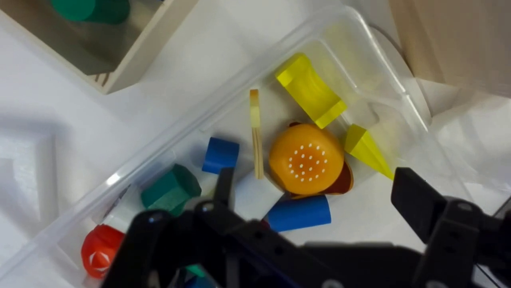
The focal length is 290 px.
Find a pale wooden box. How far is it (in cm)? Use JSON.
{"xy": [107, 52], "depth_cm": 25.8}
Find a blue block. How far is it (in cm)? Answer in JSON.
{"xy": [222, 152], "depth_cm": 26.9}
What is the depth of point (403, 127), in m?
0.291
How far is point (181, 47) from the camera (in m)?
0.262
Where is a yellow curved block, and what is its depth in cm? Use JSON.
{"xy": [320, 102], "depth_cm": 26.1}
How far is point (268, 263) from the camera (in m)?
0.080
